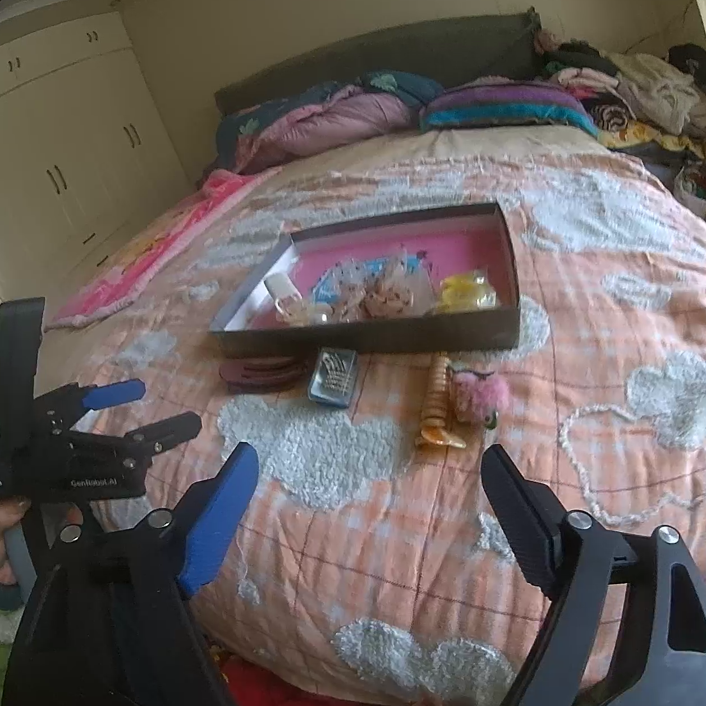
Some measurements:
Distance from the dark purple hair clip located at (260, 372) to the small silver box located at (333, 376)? 8.3 centimetres
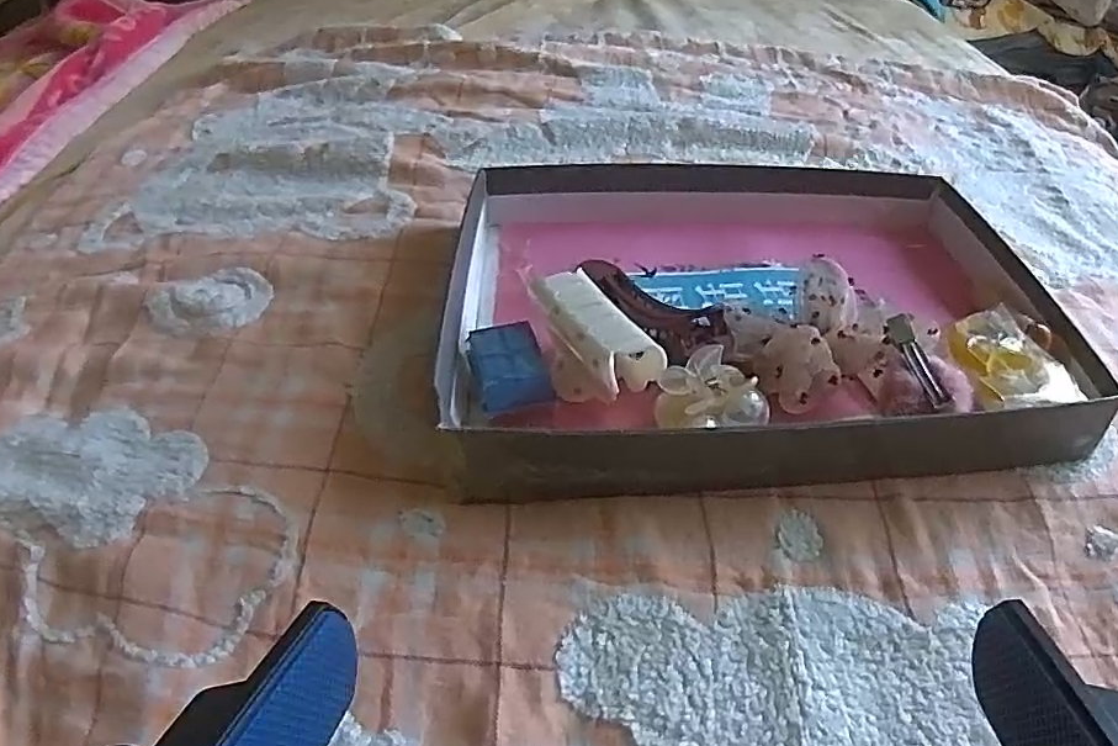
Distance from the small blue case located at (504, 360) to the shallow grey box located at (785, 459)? 12.3 centimetres
